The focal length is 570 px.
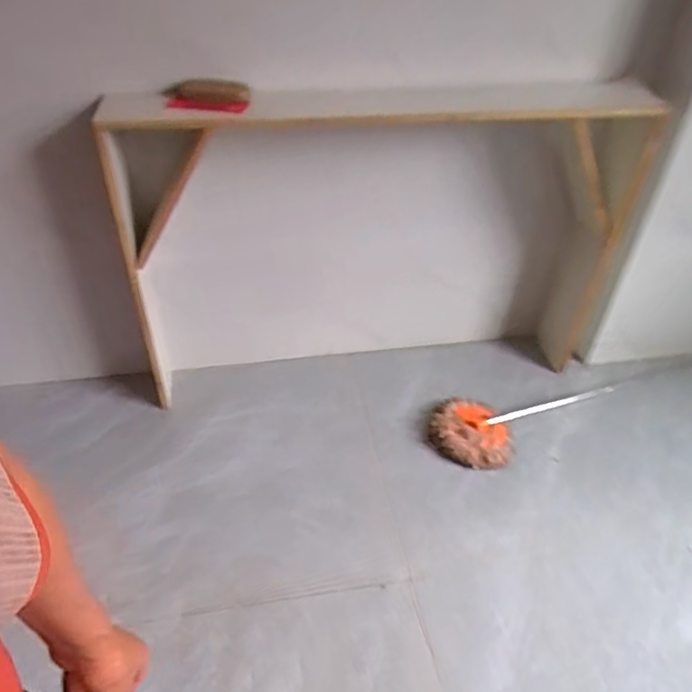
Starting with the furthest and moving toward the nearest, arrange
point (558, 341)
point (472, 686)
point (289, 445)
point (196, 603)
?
point (558, 341) > point (289, 445) > point (196, 603) > point (472, 686)

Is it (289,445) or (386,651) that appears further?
(289,445)

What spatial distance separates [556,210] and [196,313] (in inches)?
40.19

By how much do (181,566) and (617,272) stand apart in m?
1.366

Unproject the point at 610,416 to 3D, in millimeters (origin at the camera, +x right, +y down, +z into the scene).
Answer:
(759, 204, 1644)

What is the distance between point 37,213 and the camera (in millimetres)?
1358

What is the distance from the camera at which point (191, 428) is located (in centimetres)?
156.1

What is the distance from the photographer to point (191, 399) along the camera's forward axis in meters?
1.631

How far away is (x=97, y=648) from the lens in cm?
47.5

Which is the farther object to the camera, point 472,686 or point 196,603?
point 196,603

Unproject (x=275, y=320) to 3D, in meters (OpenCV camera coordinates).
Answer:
(-0.210, -0.077, 1.717)

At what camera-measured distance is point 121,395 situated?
5.336 ft

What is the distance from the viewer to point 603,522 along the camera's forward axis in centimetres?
138.7

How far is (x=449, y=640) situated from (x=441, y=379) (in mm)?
730

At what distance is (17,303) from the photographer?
155.4cm

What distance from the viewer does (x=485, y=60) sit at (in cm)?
145.5

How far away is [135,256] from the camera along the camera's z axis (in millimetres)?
1280

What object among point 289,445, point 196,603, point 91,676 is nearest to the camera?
point 91,676

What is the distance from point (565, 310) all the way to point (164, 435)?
119.6 centimetres

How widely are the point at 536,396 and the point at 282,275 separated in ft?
2.692

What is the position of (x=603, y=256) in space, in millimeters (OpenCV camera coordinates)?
(691, -242, 1539)

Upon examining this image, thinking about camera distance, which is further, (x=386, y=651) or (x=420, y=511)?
(x=420, y=511)

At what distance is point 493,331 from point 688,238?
0.605 m
